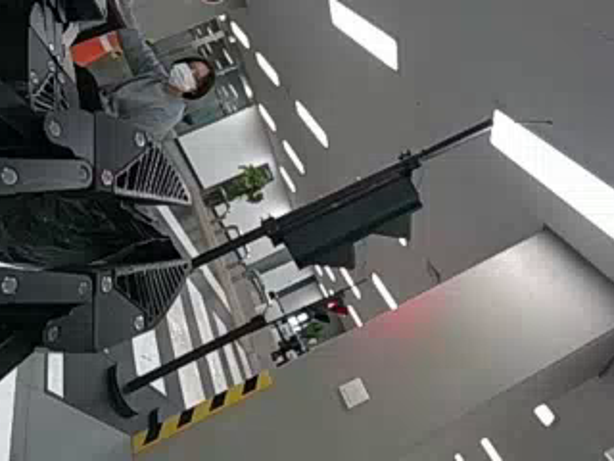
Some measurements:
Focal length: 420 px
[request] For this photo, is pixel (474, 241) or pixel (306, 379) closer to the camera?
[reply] Pixel (306, 379).
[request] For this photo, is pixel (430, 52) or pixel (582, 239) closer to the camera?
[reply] Pixel (582, 239).
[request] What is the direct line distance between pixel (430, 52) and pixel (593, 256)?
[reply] Approx. 1.79 meters.
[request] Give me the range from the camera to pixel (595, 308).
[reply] Approx. 2.12 meters.
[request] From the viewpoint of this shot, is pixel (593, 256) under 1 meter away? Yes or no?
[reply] No.
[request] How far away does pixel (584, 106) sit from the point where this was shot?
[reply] Approx. 1.97 meters.
